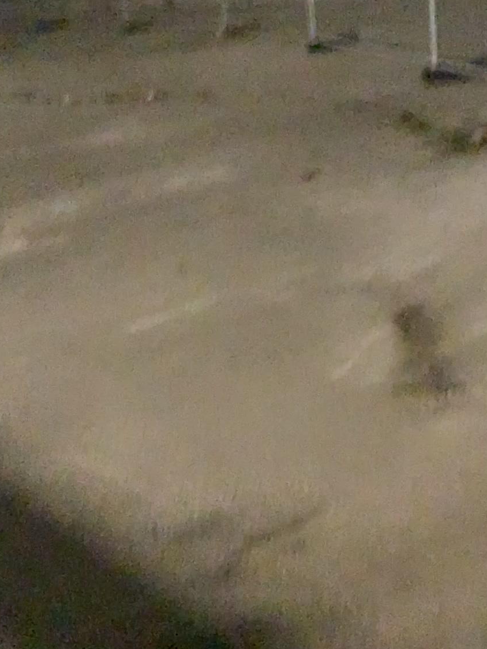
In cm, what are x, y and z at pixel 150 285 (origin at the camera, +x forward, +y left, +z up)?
(394, 39, 17)

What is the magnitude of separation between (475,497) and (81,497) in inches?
41.1

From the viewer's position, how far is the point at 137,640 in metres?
2.00

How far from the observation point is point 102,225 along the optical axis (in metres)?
4.97

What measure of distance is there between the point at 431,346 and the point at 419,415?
0.43m

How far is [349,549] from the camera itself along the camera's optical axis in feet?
7.20

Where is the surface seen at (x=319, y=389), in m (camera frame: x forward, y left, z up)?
(2.89, -0.24, -0.21)

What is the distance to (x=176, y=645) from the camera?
1979mm

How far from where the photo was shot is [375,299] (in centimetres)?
347

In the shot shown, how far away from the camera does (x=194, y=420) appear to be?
2809mm

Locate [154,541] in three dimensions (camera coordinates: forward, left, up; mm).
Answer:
(2308, 220, -540)

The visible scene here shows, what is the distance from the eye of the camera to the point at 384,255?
390 cm

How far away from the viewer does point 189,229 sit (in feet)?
15.3

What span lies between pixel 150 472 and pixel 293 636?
76cm

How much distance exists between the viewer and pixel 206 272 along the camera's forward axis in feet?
13.1
